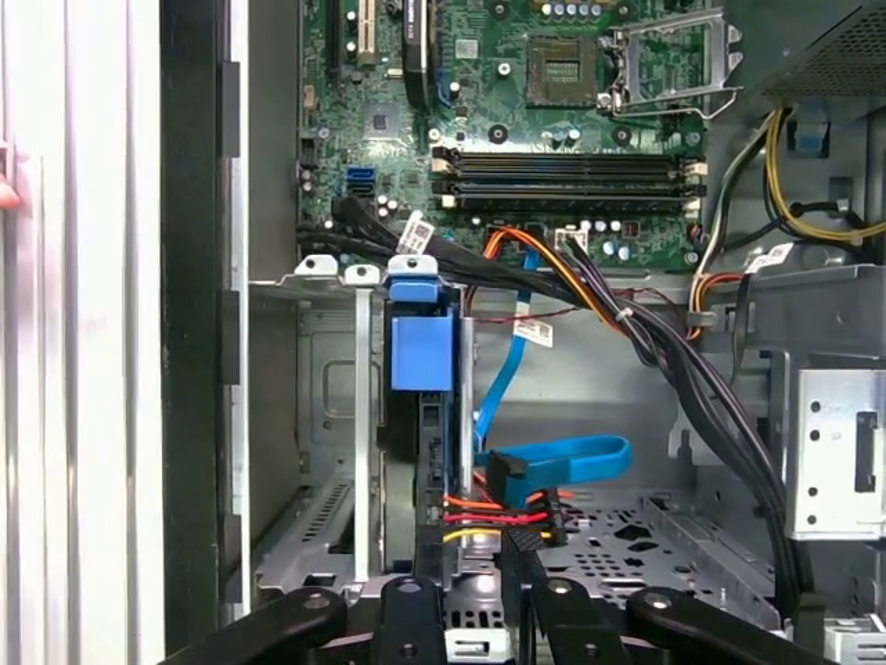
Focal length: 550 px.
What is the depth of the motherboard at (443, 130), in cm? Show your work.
Physical span ≈ 24.7 cm
Opposite edges: (299, 127), (703, 136)
Span in pixels = √((703 - 299)² + (136 - 127)²) = 404 px
Distance from the camera = focal length × physical span / span in pixels = 550 × 24.7 / 404 = 33.6 cm
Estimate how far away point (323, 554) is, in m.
0.233
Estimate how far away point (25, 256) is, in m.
0.359
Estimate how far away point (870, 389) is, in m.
0.192
